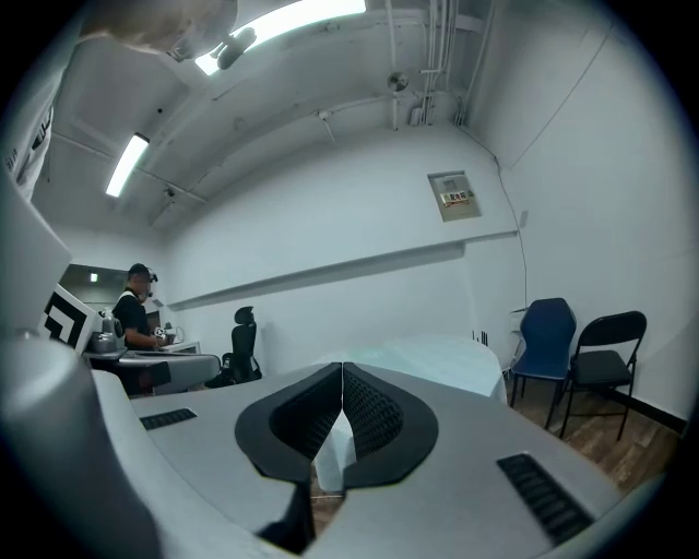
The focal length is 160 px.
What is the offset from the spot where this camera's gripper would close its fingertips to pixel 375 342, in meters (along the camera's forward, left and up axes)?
(1.443, -0.274, -0.558)

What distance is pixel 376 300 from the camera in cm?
157.4

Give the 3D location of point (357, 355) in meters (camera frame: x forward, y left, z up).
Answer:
(0.990, -0.062, -0.477)

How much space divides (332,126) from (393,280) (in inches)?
72.38

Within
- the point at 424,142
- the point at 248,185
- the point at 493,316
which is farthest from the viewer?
the point at 248,185

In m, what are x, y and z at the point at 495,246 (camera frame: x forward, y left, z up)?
(1.268, -1.422, 0.326)

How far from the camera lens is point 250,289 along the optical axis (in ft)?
6.15

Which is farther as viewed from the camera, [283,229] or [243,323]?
[283,229]

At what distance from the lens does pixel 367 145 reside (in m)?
1.54

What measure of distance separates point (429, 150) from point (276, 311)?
246.6 centimetres

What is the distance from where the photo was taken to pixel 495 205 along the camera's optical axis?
1.24 m

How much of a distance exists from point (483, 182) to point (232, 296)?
3.24 meters

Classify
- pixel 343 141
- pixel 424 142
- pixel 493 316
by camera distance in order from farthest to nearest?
pixel 343 141 → pixel 424 142 → pixel 493 316

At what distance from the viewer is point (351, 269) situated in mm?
1642

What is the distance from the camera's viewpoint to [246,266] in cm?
173.9

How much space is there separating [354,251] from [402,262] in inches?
18.86

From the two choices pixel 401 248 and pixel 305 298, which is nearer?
pixel 401 248

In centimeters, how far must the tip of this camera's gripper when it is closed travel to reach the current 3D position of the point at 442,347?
95.3

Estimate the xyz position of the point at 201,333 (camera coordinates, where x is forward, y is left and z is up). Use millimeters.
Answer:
(2038, 2308, -848)

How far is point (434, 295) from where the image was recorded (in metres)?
1.47

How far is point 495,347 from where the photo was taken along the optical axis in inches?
48.06

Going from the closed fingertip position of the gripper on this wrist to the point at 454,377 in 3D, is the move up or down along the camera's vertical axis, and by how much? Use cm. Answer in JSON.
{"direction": "down", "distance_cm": 31.3}

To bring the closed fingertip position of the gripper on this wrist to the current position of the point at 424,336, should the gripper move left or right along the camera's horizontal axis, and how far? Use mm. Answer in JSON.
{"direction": "right", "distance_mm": 546}

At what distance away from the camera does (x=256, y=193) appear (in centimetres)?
179.6

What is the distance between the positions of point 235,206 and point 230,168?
1.718ft

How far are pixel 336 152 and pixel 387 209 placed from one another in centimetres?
94.2
